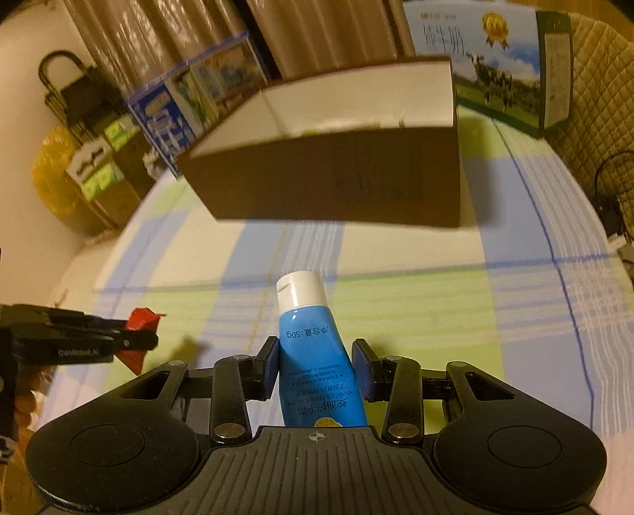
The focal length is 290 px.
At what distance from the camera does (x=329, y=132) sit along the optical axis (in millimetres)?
238

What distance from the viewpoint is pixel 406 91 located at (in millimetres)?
383

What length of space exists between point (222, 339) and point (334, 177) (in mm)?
201

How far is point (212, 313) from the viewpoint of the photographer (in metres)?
0.322

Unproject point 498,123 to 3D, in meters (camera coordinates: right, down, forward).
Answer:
(0.291, -0.242, 0.365)

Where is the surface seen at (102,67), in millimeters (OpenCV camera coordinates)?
(-1452, -1406, 1231)

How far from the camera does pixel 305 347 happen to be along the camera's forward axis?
131 millimetres

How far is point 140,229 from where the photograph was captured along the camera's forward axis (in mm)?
525

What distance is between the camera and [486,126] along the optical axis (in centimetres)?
36.9

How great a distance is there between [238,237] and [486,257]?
0.994 ft

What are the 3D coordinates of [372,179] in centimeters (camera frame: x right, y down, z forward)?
(5.2, -9.0, 26.6)

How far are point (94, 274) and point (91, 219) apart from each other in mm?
442

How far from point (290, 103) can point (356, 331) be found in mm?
432

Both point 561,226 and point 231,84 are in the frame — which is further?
point 231,84

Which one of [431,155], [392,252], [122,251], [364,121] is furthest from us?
[122,251]

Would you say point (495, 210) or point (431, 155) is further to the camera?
point (495, 210)

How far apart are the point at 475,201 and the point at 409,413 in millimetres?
298

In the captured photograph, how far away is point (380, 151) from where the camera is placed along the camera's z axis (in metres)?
0.236

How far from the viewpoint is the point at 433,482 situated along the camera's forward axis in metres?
0.041

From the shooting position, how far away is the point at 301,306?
0.472ft

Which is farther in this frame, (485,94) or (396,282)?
(485,94)

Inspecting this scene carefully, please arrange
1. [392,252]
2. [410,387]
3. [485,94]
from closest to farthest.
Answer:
[410,387], [392,252], [485,94]

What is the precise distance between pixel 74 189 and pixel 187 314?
144.8 centimetres
